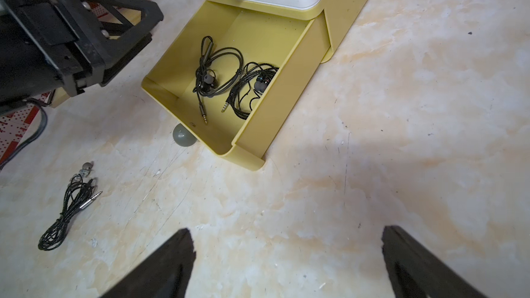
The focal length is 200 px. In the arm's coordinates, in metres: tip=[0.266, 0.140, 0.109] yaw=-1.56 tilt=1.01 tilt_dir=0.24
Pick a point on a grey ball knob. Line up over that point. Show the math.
Grey ball knob: at (183, 137)
Going straight down, the gripper lands at: (327, 246)
Error right in the picture: about -0.156 m
Error up in the picture: about 0.107 m
Picture right, in the arm's axes = (cos(yaw), sin(yaw)) = (cos(-1.56), sin(-1.56)) = (0.011, -1.000)
Picture up, in the arm's axes = (-sin(yaw), cos(yaw)) = (1.000, 0.011)
Move = error right * picture right + error up * picture up = -0.156 * (0.011, -1.000) + 0.107 * (1.000, 0.011) = (0.105, 0.157) m
Target = tip + move = (0.266, 0.140) + (0.105, 0.157) = (0.371, 0.297) m
Distance to move = sqrt(0.105^2 + 0.157^2) = 0.189 m
Already lined up (within 0.02 m)? 0.189 >= 0.02, so no
